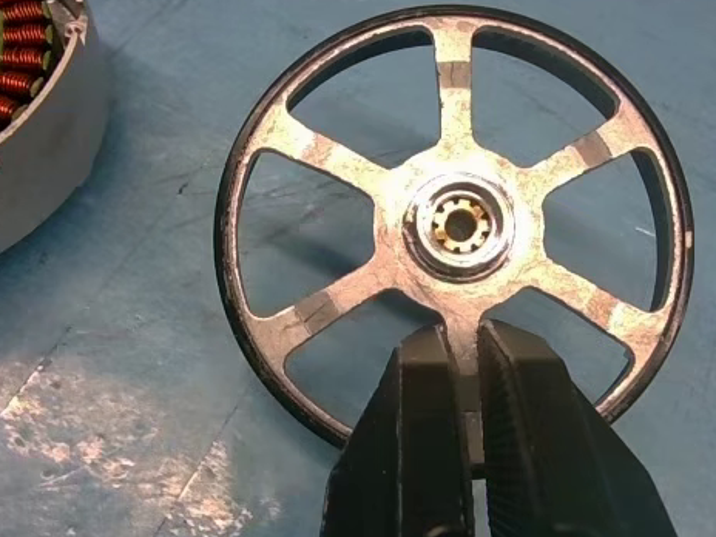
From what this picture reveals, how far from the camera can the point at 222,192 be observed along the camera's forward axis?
104 millimetres

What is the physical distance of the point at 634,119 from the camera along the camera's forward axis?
0.327 feet

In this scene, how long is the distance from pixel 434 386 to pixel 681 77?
0.175 m

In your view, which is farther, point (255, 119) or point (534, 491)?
point (255, 119)

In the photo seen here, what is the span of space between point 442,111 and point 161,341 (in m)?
0.076

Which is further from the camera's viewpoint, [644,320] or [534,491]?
[644,320]

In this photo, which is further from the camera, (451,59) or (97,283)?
(97,283)

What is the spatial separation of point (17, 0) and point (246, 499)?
115mm

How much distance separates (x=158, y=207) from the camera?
0.145m

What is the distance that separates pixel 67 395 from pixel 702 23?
0.764 feet

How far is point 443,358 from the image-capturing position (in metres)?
0.083

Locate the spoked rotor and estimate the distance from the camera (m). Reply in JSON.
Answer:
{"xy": [455, 227], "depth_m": 0.100}

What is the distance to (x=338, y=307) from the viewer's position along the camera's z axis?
3.95 inches

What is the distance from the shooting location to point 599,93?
0.337 feet

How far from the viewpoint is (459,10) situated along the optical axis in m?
0.100

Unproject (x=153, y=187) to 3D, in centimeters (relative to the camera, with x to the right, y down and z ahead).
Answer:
(-4.8, -1.9, 14.7)

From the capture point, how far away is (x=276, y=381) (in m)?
0.101

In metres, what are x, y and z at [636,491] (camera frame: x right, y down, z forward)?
(0.030, 0.024, 0.062)
